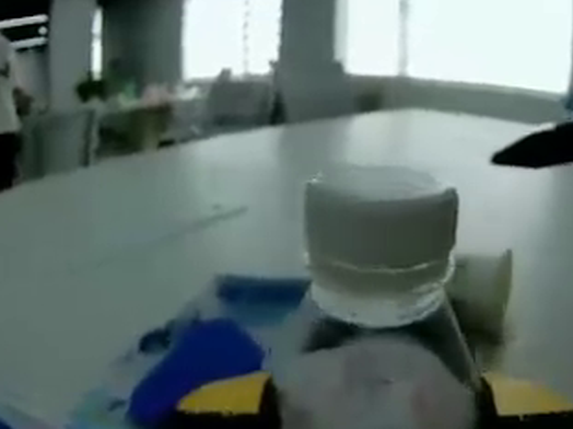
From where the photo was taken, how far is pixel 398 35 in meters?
2.396

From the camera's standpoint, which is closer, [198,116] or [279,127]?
[279,127]

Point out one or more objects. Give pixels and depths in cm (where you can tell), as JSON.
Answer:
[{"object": "water bottle", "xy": [373, 407]}, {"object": "blue disc", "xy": [198, 354], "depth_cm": 26.3}, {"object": "white table", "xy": [10, 278]}]

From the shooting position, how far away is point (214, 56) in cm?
384.4

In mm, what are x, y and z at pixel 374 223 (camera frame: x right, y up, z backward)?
(16, -2, -70)

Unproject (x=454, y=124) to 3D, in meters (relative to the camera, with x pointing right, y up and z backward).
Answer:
(0.671, 0.373, -1.452)

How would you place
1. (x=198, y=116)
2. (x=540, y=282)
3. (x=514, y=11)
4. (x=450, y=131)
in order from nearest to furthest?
(x=540, y=282) → (x=450, y=131) → (x=514, y=11) → (x=198, y=116)

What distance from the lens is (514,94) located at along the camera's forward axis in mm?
1933

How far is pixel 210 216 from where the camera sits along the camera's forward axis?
0.561 meters

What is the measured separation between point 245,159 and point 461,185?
489mm

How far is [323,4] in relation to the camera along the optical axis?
8.959 feet

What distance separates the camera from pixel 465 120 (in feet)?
5.085

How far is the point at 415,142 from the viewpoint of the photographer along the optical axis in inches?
41.15

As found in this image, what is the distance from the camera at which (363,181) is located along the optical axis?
7.9 cm

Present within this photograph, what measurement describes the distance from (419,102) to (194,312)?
244.7 centimetres

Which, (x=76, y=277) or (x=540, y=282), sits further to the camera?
(x=76, y=277)

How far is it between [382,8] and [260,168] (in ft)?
7.284

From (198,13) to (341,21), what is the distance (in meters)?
2.047
